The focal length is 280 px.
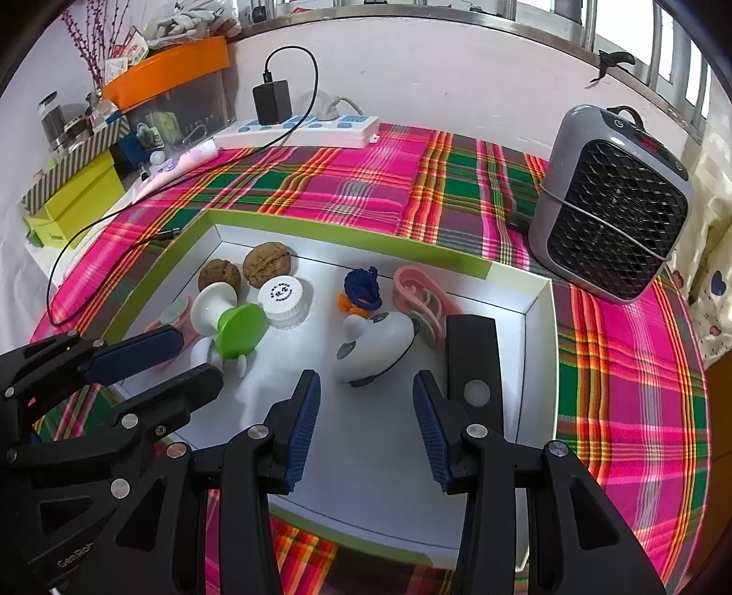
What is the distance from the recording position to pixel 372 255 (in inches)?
6.64

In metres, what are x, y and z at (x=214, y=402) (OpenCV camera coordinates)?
(-0.082, 0.052, 0.133)

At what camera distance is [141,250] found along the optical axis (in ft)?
0.715

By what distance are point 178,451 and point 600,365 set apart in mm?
225

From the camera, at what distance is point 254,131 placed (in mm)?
325

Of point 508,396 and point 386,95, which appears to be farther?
point 386,95

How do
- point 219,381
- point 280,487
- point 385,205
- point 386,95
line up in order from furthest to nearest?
point 386,95, point 385,205, point 219,381, point 280,487

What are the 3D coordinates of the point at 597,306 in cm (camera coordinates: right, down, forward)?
(17.7, -0.1, 16.0)

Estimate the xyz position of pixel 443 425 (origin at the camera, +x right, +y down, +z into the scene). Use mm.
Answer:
(25, 37, 81)

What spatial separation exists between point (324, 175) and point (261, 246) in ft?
0.473

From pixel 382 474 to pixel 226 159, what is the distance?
0.412m

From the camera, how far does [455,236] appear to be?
203mm

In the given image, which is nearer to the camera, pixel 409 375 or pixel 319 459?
pixel 319 459

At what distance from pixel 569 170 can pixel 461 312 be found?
11.5cm

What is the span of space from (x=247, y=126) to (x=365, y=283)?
378 mm

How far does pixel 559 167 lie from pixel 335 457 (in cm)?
21.0

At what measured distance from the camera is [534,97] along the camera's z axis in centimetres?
29.0

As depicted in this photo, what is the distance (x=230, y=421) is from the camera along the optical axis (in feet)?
0.419

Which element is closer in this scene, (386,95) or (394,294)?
(394,294)

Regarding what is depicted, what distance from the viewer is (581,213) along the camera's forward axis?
0.434 ft

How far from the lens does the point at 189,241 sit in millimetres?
174

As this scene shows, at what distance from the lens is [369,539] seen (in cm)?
9.3

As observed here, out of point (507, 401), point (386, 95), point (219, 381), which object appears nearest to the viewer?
point (219, 381)
